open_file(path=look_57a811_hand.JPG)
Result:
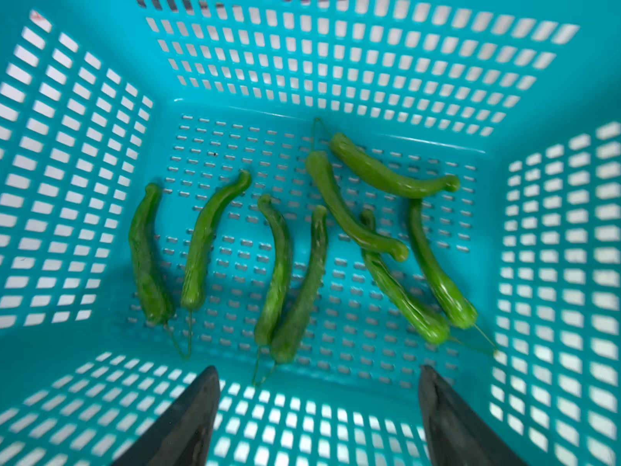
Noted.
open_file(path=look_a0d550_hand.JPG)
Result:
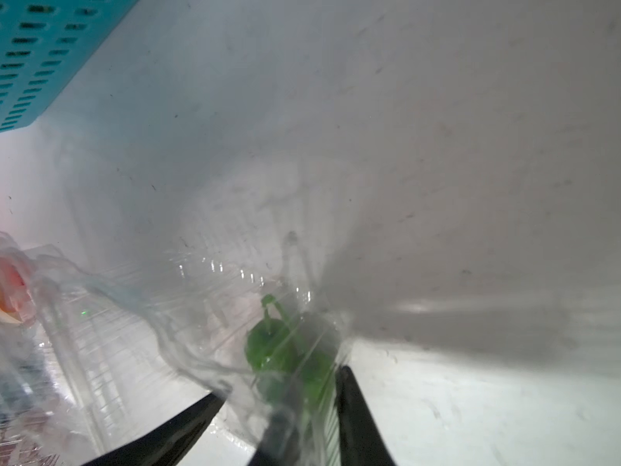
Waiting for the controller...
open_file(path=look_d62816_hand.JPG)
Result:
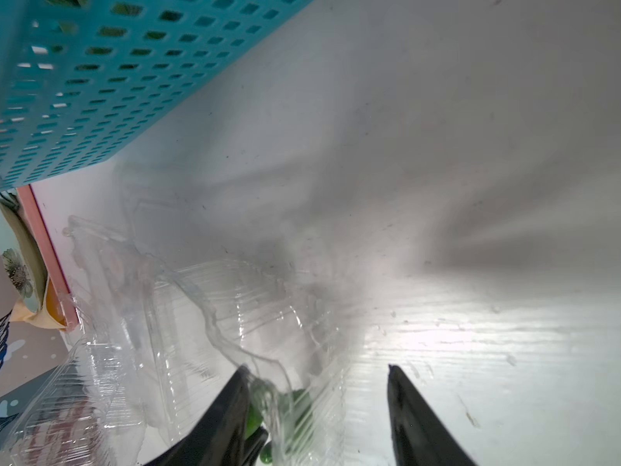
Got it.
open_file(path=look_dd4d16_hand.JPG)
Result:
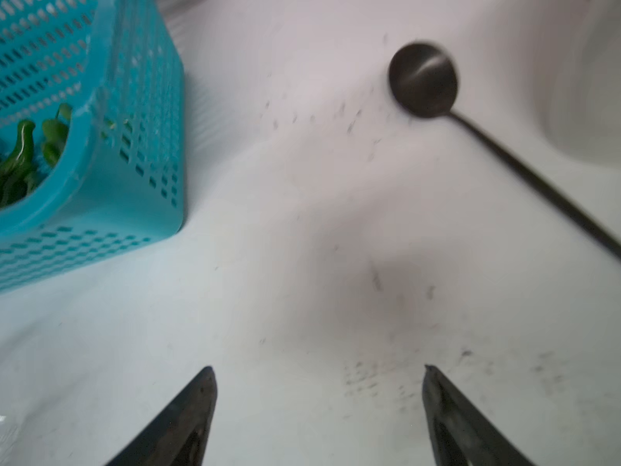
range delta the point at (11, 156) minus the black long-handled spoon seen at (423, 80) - 98mm
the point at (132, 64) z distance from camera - 172mm
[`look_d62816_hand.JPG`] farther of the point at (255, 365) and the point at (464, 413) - the point at (255, 365)
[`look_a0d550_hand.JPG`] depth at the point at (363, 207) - 89mm
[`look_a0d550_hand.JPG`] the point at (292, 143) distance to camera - 94mm
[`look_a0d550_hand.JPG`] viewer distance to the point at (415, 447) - 112mm
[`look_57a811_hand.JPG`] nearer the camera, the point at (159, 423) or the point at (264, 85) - the point at (159, 423)
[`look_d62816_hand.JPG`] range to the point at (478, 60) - 90mm
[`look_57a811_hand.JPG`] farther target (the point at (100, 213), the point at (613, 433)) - the point at (100, 213)
